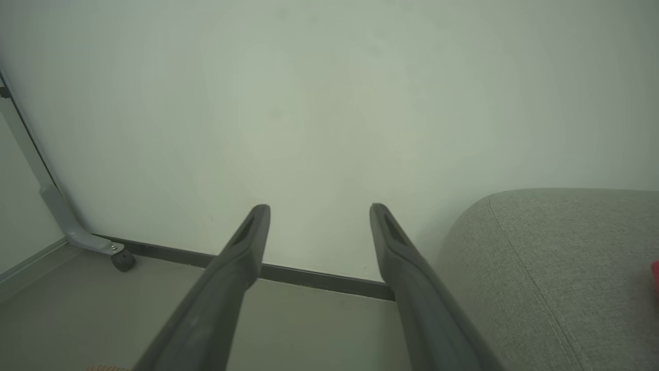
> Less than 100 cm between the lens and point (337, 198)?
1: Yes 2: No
1
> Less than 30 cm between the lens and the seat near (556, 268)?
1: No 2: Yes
2
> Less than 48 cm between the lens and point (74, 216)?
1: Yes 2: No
2
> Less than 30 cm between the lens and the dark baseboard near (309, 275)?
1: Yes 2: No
2
